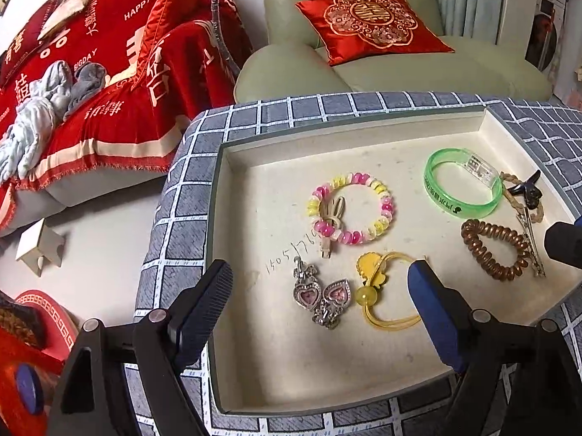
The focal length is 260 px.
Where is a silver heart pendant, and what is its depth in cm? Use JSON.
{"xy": [306, 293], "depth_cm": 15.8}
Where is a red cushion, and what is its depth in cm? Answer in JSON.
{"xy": [357, 25], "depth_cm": 66.7}
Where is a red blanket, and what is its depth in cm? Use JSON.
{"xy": [131, 125], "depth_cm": 63.8}
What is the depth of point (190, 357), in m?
0.063
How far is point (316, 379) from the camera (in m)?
0.124
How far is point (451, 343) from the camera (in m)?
0.063
